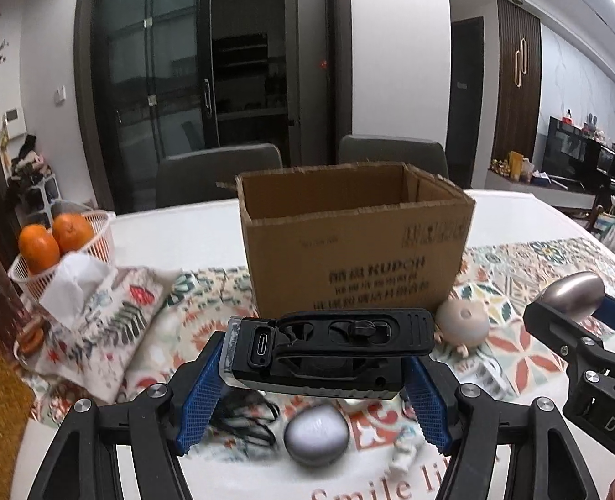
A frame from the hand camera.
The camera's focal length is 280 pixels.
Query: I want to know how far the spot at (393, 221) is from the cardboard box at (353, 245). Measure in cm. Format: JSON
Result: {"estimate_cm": 4.0}
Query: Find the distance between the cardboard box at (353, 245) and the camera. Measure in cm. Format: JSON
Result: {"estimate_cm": 23.2}
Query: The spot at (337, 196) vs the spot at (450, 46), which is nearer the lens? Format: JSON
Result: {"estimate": "spot at (337, 196)"}
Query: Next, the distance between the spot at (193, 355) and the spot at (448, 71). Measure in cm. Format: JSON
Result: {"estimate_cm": 173.9}
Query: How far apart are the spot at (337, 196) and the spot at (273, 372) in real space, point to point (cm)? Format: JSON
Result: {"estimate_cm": 29.9}
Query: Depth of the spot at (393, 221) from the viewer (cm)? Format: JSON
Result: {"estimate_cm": 23.0}
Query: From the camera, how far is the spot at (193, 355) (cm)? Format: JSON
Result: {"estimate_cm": 28.1}
